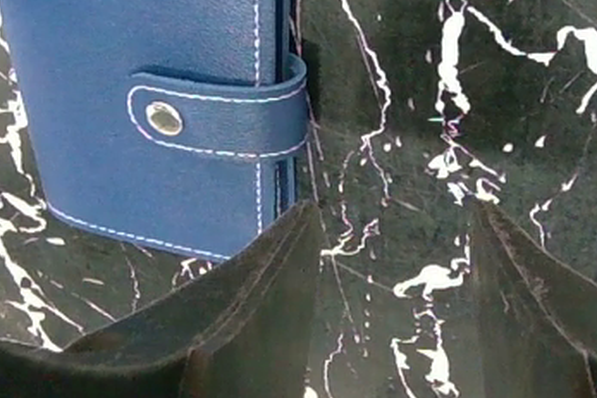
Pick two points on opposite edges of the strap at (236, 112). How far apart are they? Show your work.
True size ≈ 4.4 cm
Edges: (133, 124), (307, 105)
Size in pixels = √((307 − 133)² + (124 − 105)²) = 175 px
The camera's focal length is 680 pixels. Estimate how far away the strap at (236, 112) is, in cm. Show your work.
Depth = focal length × true size / size in pixels = 680 × 4.4 / 175 = 17.1 cm
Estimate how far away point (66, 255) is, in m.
0.238
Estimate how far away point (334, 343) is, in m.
0.228
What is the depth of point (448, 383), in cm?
22.5
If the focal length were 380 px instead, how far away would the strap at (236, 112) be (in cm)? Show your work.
Depth = focal length × true size / size in pixels = 380 × 4.4 / 175 = 9.6 cm
